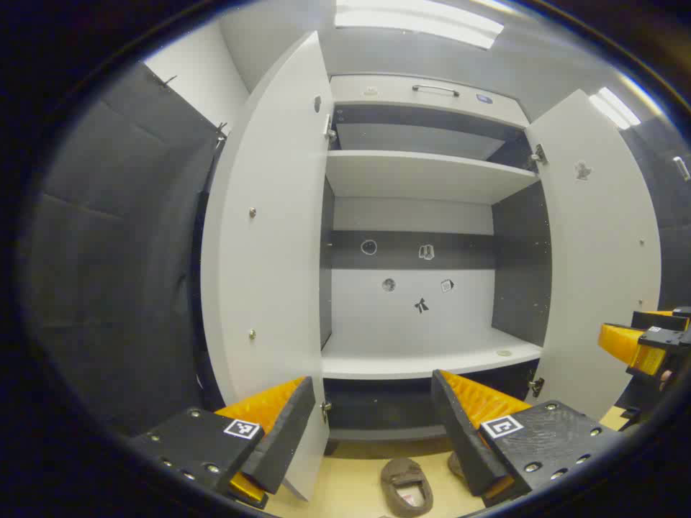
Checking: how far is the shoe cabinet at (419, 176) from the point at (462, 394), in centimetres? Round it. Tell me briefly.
Roughly 50 cm in a straight line.
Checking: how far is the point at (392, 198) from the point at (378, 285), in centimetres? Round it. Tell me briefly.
Roughly 28 cm in a straight line.
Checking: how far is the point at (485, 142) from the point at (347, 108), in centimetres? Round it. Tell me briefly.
Roughly 41 cm in a straight line.
